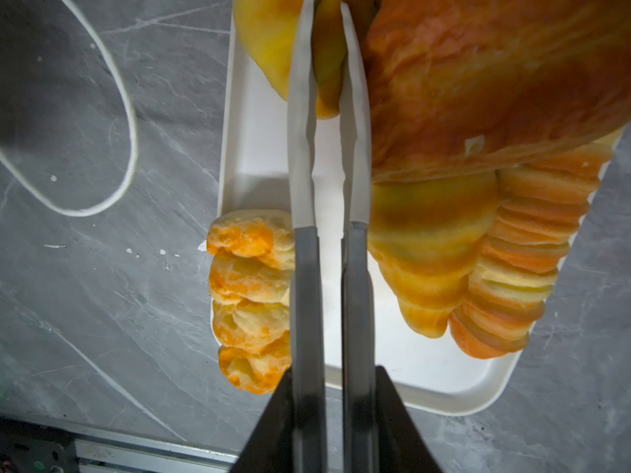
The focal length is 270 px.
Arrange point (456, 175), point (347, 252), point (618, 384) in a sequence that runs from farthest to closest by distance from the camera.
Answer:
point (618, 384) > point (456, 175) > point (347, 252)

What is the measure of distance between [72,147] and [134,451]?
270 millimetres

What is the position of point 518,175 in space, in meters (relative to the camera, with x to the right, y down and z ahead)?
(0.107, -0.030, 0.132)

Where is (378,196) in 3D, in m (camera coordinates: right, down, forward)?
(0.033, -0.019, 0.132)

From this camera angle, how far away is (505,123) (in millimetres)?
97

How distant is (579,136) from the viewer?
0.101 m

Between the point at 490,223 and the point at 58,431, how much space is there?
1.371ft

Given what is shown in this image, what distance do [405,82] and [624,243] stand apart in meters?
0.189

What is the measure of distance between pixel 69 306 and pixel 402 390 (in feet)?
0.932

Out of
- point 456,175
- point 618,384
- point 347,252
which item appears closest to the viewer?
point 347,252

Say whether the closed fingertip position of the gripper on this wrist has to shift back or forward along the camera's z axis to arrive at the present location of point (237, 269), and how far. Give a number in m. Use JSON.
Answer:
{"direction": "forward", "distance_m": 0.054}

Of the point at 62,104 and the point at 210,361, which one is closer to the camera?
the point at 62,104

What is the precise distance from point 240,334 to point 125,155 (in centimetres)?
14.3

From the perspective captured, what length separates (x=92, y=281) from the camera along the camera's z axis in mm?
229

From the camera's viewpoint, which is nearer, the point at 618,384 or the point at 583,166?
the point at 583,166

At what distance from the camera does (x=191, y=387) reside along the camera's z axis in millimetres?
247

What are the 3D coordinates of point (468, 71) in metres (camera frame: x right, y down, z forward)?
(0.055, -0.056, 0.091)

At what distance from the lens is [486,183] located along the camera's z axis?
0.129 meters

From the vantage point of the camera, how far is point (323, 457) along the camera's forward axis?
75mm

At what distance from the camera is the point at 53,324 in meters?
0.248

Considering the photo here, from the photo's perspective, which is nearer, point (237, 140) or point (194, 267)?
point (237, 140)

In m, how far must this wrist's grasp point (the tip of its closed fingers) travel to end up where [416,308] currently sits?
0.082

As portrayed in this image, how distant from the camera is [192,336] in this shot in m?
0.231

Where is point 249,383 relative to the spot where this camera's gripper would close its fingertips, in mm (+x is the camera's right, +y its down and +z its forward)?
(-47, 40, 78)

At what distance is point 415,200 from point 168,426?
0.298m

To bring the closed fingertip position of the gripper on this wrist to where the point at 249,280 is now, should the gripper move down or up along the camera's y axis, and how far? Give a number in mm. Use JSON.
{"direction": "up", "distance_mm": 26}

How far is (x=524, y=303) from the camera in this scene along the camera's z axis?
145 mm
